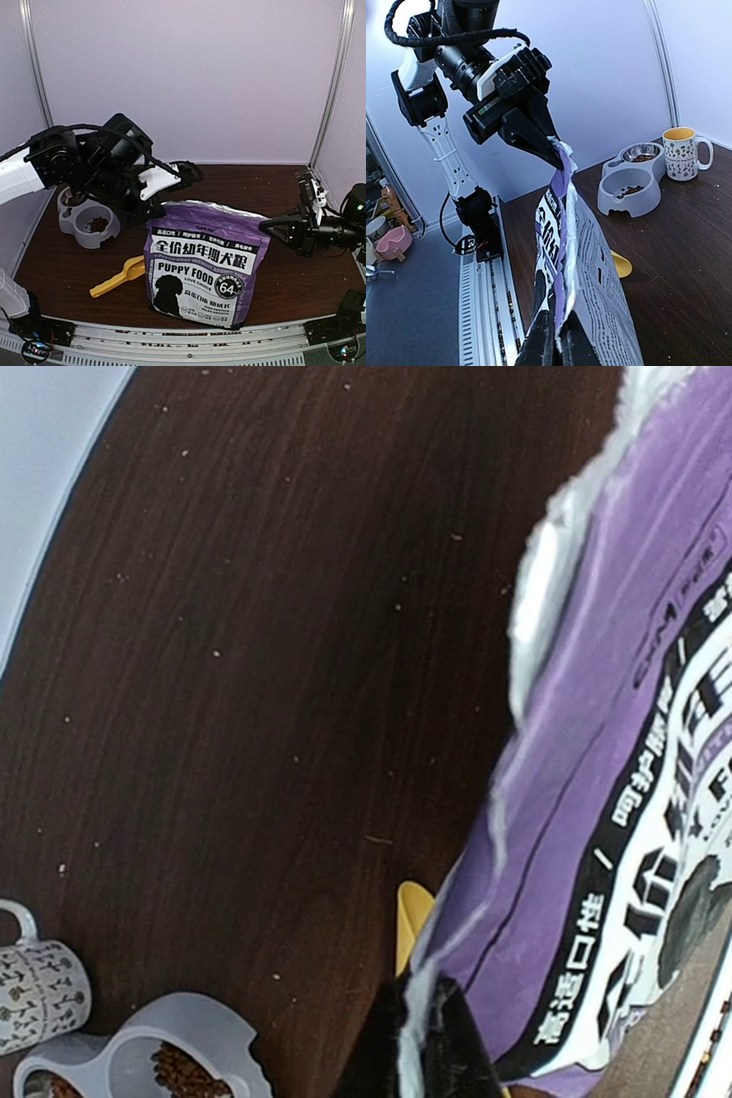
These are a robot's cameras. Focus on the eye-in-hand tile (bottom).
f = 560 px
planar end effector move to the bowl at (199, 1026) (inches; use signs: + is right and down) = -6.1, 10.3
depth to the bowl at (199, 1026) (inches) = 13.6
